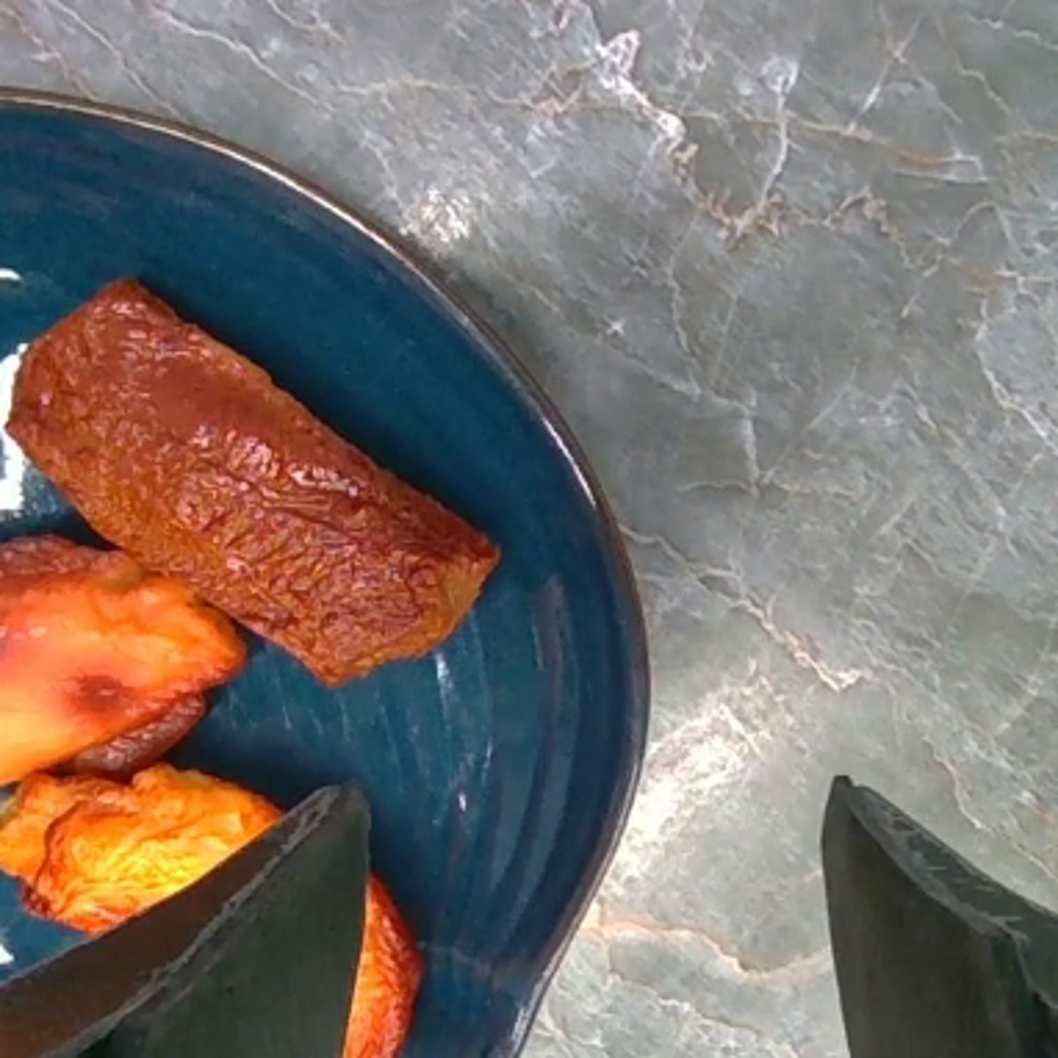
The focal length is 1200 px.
The estimated length of the food at (x=181, y=450) is 7.2 centimetres.
From the image, the width of the food at (x=181, y=450) is estimated at 3.1 centimetres.
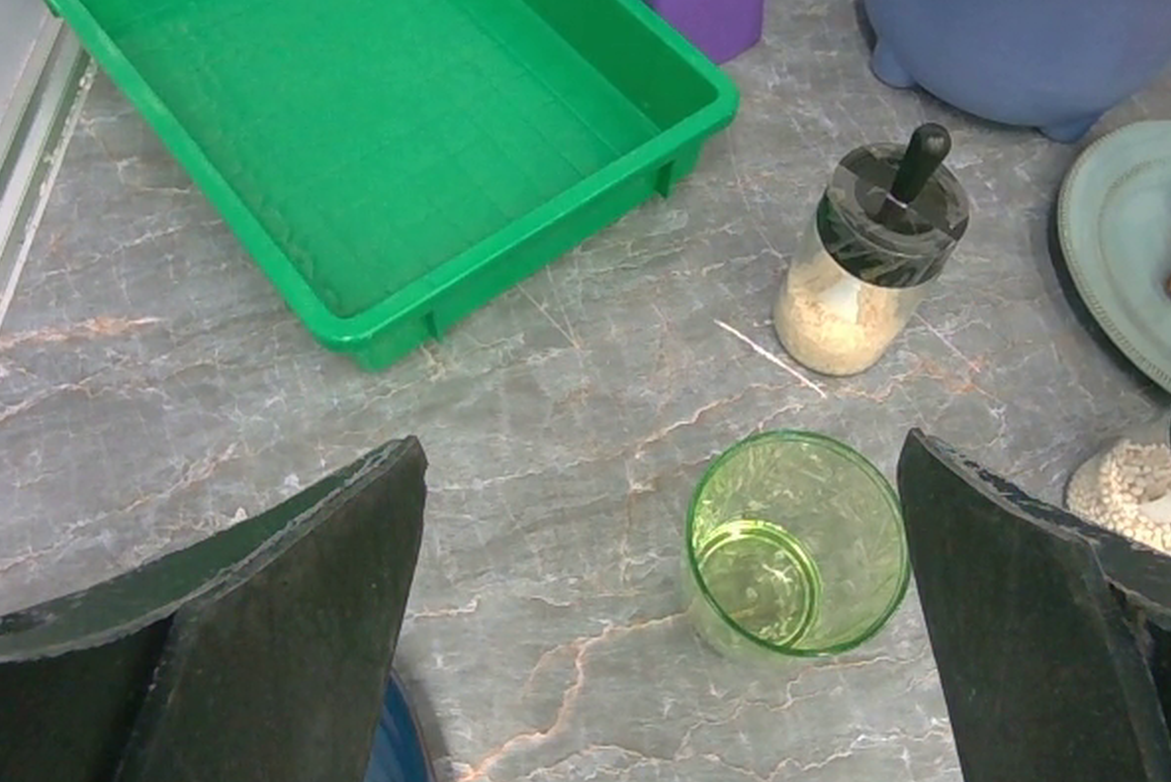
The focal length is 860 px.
From the image, the width of the bottle at (x=885, y=230) is estimated at 5.7 centimetres.
